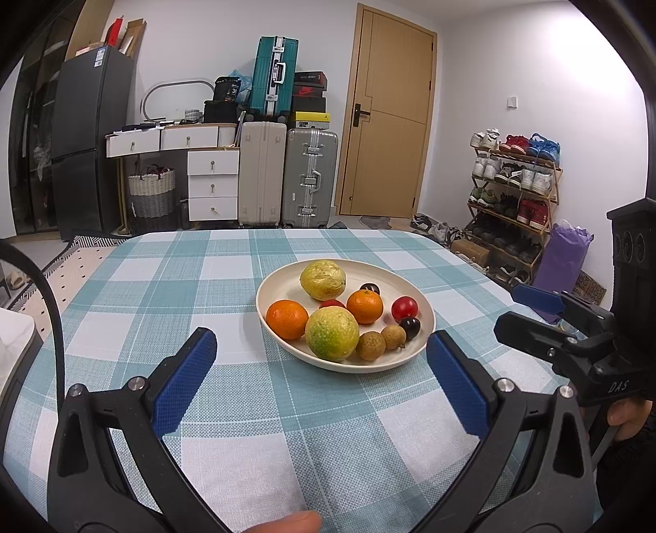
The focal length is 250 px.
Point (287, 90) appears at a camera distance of 184.4 cm.
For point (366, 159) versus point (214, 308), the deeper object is point (366, 159).
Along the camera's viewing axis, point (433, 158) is 275.4 cm out.
